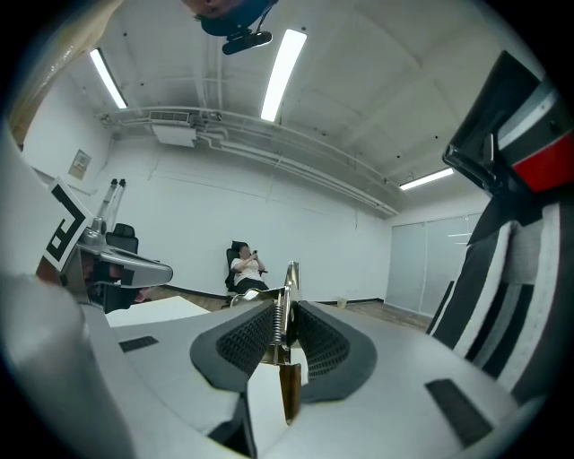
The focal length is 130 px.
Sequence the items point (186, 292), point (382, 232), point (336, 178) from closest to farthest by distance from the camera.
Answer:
point (186, 292) < point (336, 178) < point (382, 232)

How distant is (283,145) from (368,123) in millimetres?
1775

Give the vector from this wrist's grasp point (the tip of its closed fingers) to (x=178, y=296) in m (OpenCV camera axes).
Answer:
(-0.570, 0.288, 0.458)

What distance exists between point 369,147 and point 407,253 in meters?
3.027

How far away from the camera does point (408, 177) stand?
115.17 inches

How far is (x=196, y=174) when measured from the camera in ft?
7.448

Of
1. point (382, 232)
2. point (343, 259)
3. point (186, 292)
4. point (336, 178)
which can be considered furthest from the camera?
point (382, 232)

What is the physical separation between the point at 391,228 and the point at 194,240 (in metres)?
5.356

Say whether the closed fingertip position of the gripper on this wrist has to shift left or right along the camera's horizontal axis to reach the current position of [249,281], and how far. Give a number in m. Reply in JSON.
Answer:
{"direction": "left", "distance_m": 0.551}

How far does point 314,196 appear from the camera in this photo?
310.5cm

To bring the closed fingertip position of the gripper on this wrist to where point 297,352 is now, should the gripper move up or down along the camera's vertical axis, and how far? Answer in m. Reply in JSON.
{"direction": "down", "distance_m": 0.369}

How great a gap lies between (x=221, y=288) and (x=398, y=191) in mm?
5485

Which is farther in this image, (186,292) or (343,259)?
(343,259)

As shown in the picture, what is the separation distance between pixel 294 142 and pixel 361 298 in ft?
14.022

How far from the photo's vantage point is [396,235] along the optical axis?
11.501ft

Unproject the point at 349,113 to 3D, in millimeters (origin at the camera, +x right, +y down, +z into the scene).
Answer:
(1187, -2276, 1942)

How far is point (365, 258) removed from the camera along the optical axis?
3.443 m

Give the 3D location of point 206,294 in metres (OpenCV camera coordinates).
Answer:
(-1.493, 1.157, 2.161)

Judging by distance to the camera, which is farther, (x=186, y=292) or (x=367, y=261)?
(x=367, y=261)

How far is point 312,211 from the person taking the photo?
3055 millimetres

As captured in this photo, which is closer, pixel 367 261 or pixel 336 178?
pixel 336 178

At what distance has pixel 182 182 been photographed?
2167mm

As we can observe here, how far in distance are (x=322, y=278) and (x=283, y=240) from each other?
1.271m

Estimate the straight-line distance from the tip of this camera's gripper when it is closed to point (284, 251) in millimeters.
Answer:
2655

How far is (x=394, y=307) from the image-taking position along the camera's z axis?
2.916 metres

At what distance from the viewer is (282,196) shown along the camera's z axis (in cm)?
284.0

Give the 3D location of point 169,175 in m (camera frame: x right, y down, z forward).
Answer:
(-2.371, -1.148, 2.074)
